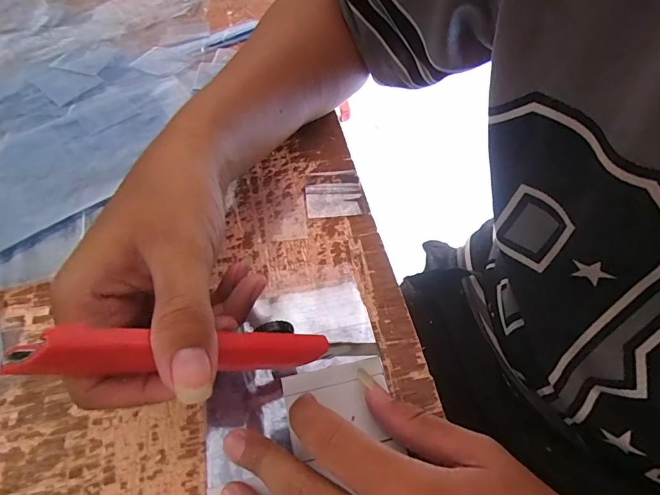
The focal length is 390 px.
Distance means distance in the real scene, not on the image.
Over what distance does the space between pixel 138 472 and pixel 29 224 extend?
0.194 metres

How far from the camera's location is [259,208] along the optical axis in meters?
0.305

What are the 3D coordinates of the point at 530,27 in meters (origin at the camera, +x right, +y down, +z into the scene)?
(0.106, -0.116, 0.205)

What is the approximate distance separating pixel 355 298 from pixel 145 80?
0.292m

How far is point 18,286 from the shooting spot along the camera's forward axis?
0.265m

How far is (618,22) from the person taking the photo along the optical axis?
0.567 ft

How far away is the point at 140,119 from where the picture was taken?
34.0 centimetres

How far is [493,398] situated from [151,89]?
42.4 centimetres

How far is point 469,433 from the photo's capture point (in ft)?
0.633

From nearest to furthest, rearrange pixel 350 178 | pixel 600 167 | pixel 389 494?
pixel 389 494 < pixel 600 167 < pixel 350 178

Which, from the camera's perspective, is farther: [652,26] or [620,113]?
[620,113]

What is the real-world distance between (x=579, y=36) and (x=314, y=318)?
206 millimetres

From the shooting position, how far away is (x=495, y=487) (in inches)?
6.48

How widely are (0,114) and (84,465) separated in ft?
1.012

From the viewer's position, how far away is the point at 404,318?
0.256 meters

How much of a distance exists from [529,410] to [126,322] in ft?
1.087

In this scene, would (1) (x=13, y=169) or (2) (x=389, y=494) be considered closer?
(2) (x=389, y=494)

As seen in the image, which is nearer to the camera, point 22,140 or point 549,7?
point 549,7

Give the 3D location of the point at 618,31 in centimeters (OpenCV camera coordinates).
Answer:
(12.9, -9.6, 17.4)

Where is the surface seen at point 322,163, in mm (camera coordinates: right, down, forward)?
(-6, -72, 333)

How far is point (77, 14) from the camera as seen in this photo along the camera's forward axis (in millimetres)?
446

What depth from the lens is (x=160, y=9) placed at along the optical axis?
451 mm

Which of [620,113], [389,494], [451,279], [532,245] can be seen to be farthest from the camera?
[451,279]
